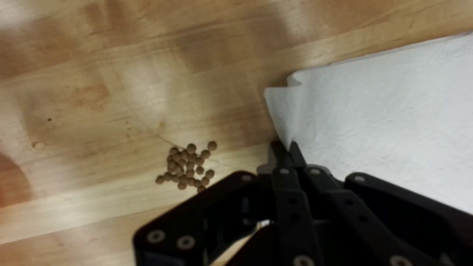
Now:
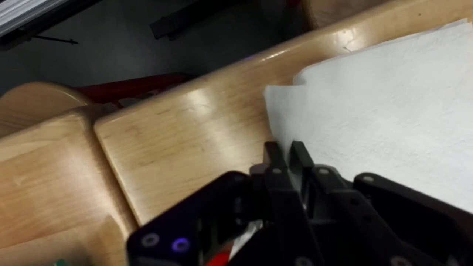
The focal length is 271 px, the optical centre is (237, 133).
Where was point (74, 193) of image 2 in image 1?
out of view
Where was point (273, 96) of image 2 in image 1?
moved
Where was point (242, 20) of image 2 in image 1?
out of view
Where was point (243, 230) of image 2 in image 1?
on the gripper
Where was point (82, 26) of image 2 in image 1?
out of view
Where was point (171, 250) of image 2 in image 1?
on the gripper
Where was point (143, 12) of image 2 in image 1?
out of view
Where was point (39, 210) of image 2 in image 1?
out of view
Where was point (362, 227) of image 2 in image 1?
on the gripper
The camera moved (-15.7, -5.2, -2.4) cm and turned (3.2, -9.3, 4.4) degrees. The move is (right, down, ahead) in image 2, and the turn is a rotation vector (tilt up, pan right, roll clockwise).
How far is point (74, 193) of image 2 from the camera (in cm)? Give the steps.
Match in image 1: out of view, so can't triangulate
Depth: about 23.7 cm
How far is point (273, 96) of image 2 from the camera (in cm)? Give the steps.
Match in image 1: it moved, so can't triangulate
Depth: about 18.0 cm
